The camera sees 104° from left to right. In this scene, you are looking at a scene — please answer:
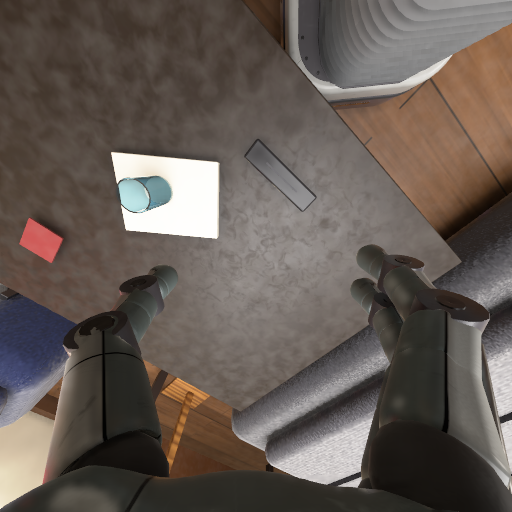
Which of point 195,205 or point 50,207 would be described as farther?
point 50,207

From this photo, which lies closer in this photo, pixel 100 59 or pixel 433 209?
pixel 100 59

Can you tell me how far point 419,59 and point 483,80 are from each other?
63.4 cm

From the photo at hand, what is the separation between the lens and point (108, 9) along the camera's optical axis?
0.376 metres

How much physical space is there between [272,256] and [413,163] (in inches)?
32.61

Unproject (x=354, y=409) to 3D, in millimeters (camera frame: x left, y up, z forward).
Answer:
(-459, -716, 920)

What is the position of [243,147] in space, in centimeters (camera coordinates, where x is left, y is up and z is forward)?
(2.9, 25.5, 46.3)

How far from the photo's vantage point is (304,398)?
3.433ft

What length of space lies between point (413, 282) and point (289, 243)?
0.483 meters

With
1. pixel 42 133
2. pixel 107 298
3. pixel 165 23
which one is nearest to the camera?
pixel 165 23

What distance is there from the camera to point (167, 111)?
1.440 feet

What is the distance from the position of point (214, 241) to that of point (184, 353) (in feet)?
1.573

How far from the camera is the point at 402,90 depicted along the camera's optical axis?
61.6 centimetres

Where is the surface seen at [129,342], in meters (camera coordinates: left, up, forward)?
(0.049, -0.034, 0.077)

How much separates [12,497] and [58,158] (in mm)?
2321

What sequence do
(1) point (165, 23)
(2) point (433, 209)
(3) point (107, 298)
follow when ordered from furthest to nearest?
(2) point (433, 209) > (3) point (107, 298) > (1) point (165, 23)

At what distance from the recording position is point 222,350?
73.8 cm

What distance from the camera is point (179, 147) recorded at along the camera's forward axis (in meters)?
0.467

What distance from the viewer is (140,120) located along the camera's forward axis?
448mm

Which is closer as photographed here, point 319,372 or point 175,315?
point 175,315

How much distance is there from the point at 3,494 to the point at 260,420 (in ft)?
5.916

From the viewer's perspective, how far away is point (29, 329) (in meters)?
1.011

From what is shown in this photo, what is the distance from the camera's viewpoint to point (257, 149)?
1.483ft
